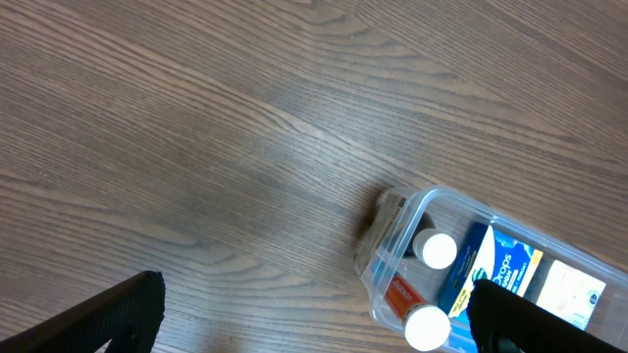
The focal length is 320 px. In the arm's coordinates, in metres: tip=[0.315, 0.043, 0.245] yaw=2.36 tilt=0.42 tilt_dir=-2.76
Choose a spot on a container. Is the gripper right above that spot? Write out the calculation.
Container: at (393, 230)
Where the gripper would land: (273, 191)
Gap right in the image ~ 0.110 m
Gap up in the image ~ -0.032 m
Image right, in the arm's axes = (cos(yaw), sin(yaw)) = (cos(2.36), sin(2.36)) = (-0.710, 0.704)
Image up, in the arm's axes = (-sin(yaw), cos(yaw)) = (-0.704, -0.710)
Move = gap right * image right + gap up * image up = 0.110 * (-0.710, 0.704) + (-0.032) * (-0.704, -0.710) = (-0.056, 0.100) m
Target = tip + move = (0.315, 0.043) + (-0.056, 0.100) = (0.259, 0.143) m
Length of the move = sqrt((-0.056)**2 + 0.100**2) = 0.115 m
Lined up (within 0.02 m)? 0.115 >= 0.02, so no
